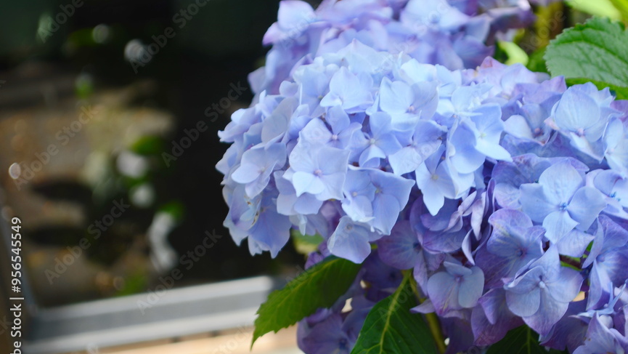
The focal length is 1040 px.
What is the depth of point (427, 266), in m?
0.510
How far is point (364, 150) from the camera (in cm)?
49.5
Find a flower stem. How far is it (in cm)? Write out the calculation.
Pixel: (428, 316)
Edge pixels: (406, 270), (445, 352)
Size in the image = sqrt((445 - 406)^2 + (352 - 270)^2) = 91 px
Physical size ≈ 5.1 cm
Distance = focal length * physical size / size in the image = 1040 * 5.1 / 91 = 58.3 cm
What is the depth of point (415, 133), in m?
0.494
